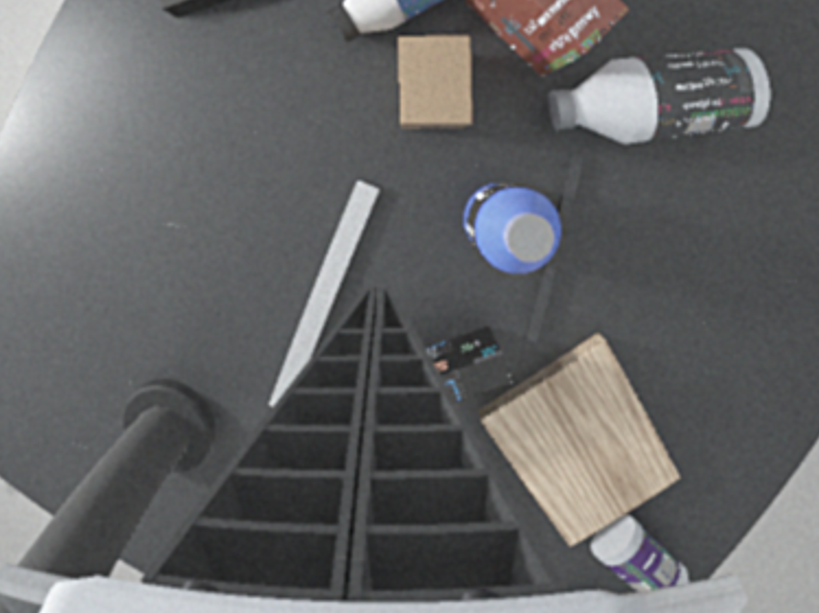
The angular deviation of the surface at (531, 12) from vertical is 1 degree.
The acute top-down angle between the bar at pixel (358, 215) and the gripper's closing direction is 66 degrees.
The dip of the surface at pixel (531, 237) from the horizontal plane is 0 degrees.
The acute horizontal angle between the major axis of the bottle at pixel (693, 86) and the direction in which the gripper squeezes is 9 degrees.
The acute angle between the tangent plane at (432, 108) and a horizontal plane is 0 degrees.
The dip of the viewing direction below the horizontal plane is 75 degrees.
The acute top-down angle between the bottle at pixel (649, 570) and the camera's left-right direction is 46 degrees.
